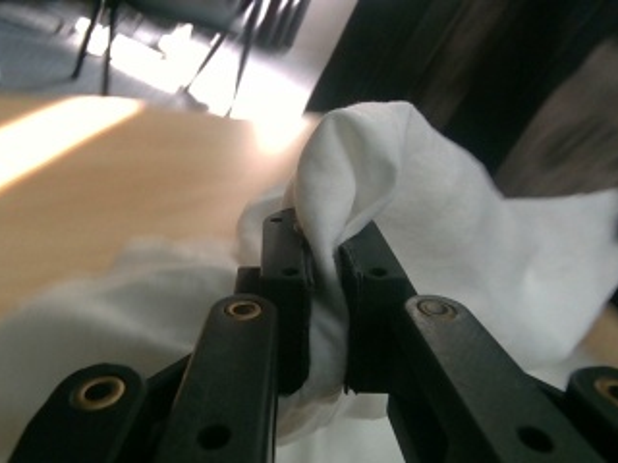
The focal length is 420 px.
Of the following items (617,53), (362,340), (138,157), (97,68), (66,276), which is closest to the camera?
(362,340)

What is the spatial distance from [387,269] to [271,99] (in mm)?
2002

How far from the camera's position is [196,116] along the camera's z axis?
41.1cm

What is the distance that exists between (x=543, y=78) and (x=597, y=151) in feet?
0.84

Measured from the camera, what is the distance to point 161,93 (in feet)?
5.33

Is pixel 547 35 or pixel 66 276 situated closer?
pixel 66 276

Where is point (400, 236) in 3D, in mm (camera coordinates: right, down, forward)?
(26, 1, 124)

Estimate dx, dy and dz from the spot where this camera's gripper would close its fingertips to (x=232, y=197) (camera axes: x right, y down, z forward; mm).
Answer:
(-64, -35, 229)

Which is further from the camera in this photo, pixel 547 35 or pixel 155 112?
pixel 547 35

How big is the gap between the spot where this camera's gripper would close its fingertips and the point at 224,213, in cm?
22.2

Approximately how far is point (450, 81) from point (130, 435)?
1582 millimetres

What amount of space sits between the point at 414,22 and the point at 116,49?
121.0cm

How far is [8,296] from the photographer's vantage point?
0.662 feet

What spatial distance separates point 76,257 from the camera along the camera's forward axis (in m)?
0.24

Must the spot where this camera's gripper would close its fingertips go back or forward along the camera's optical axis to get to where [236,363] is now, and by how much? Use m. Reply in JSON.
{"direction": "back", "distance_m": 0.054}

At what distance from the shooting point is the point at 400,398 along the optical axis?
7.7cm

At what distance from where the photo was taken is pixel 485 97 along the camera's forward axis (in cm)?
136.8

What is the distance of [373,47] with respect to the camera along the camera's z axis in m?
1.42

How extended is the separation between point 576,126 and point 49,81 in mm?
1624

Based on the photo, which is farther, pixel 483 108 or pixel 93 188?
pixel 483 108

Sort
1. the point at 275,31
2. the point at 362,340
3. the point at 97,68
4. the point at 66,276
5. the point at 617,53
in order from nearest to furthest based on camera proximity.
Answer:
the point at 362,340
the point at 66,276
the point at 617,53
the point at 97,68
the point at 275,31

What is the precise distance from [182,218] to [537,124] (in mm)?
1259

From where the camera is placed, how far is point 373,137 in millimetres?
100

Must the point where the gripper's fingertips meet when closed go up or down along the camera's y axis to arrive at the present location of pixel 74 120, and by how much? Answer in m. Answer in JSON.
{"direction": "up", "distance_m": 0.097}

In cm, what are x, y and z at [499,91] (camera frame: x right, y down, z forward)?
(58.3, -43.2, 133.7)

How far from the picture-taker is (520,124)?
1.30m

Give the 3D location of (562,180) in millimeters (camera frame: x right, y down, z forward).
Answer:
(710, -144, 1231)
